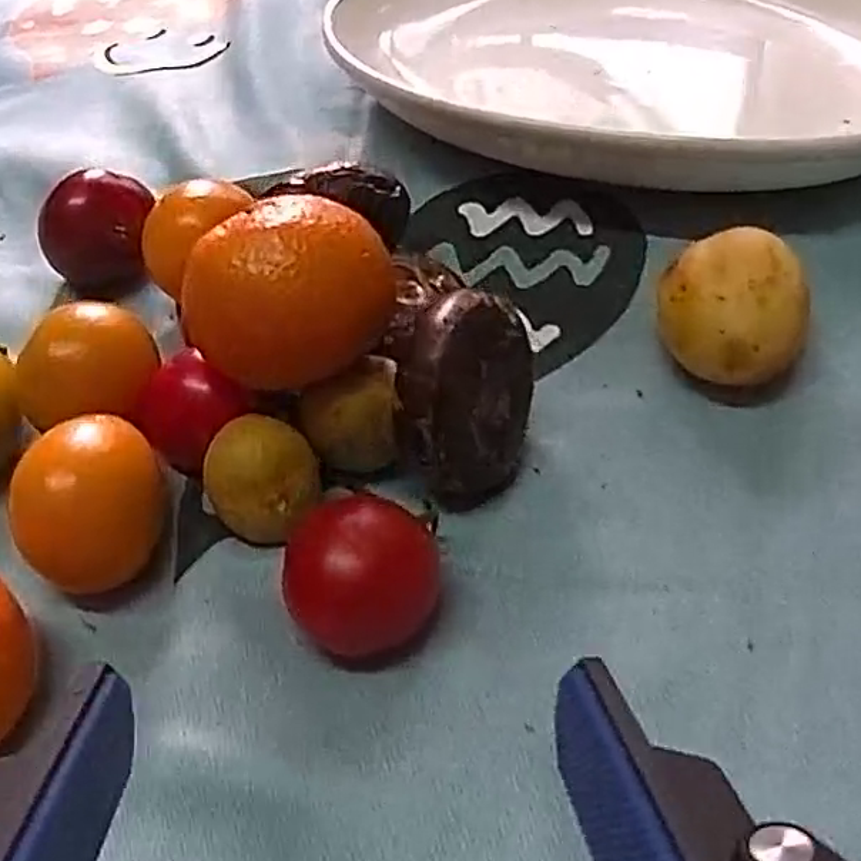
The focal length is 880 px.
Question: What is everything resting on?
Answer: a pale blue-green printed cloth

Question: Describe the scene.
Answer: A pile of small round produce in red, orange and yellow, along with some dark, shiny wrapped items, sits on the left of a printed cloth. A single yellowish round item lies apart on the right, near a dish at the back. Two blue-and-black gripper fingers reach in from the bottom of the view.

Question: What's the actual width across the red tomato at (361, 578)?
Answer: Approx. 3.0 cm

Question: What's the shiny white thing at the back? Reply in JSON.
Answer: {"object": "plate"}

